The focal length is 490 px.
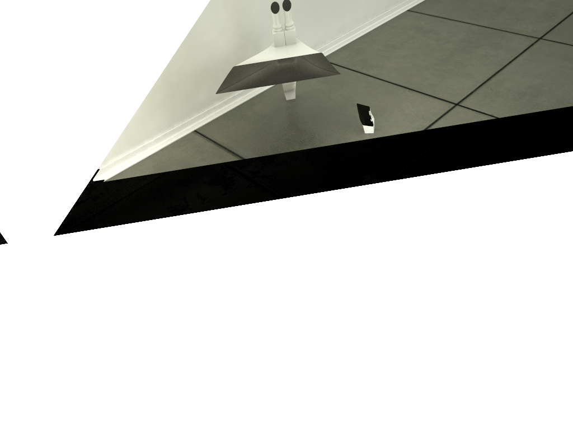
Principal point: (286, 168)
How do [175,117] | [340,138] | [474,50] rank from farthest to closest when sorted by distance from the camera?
[474,50] → [175,117] → [340,138]

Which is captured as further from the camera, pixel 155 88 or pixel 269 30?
pixel 269 30

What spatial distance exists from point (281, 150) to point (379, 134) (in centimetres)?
30

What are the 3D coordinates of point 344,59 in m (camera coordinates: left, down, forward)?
(-0.23, -0.42, 1.93)

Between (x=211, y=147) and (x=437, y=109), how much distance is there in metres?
0.73

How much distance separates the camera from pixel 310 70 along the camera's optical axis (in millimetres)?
1559

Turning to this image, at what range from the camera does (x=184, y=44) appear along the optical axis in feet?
5.03

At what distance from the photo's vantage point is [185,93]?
5.27 feet

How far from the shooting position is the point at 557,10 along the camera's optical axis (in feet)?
6.75

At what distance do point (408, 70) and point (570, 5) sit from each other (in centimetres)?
86

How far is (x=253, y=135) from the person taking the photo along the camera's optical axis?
5.21 feet

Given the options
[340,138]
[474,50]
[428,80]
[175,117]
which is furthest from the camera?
[474,50]

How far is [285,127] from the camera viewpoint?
160cm

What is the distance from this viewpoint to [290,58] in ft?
5.27

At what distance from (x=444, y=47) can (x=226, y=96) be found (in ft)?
2.85

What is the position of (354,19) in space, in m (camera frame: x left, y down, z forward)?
(-0.28, -0.62, 2.06)

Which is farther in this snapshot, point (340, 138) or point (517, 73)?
point (517, 73)

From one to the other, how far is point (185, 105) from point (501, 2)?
1499 millimetres

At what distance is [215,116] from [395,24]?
37.5 inches

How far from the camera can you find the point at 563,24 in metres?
1.94

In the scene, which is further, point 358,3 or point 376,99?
point 358,3

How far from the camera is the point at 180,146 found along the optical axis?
1.58m

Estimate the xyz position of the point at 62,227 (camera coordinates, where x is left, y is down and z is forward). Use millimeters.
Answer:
(671, 178, 1479)
